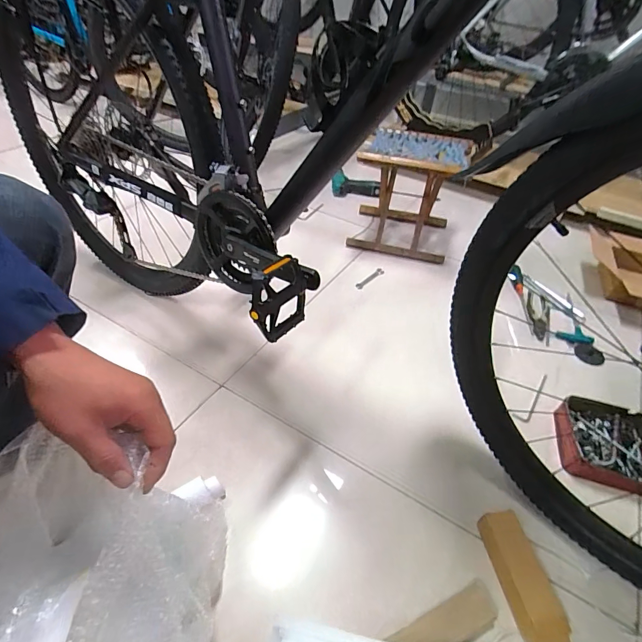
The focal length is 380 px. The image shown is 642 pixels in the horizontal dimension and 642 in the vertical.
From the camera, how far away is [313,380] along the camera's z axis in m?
0.843

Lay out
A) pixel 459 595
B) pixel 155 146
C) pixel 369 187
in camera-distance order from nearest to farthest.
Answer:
1. pixel 459 595
2. pixel 155 146
3. pixel 369 187

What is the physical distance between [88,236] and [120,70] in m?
1.483

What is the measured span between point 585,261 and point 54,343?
1.376m

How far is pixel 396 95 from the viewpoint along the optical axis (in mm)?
459

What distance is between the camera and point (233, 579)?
1.834ft

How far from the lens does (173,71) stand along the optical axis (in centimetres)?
60.8

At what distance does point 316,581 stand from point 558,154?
2.088 ft

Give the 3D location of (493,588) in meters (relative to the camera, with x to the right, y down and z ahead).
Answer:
(0.256, 0.397, 0.556)

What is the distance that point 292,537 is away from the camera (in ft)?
1.990

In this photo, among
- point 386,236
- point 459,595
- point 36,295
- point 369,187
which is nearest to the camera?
point 36,295

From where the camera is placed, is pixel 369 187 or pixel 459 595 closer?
pixel 459 595

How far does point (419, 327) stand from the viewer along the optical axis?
94.6cm

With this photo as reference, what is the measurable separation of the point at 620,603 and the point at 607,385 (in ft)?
1.487

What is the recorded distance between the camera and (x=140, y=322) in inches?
37.62

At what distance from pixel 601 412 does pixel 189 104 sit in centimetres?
93.3

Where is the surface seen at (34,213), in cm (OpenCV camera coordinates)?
(-29.2, -10.9, 39.7)

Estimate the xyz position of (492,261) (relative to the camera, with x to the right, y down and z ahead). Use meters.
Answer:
(0.233, -0.080, 0.525)

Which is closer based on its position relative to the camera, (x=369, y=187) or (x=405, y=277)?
(x=405, y=277)

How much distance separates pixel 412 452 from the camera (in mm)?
708

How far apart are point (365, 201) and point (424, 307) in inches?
23.91

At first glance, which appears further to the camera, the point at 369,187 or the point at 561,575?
the point at 369,187

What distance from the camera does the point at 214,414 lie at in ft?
2.466
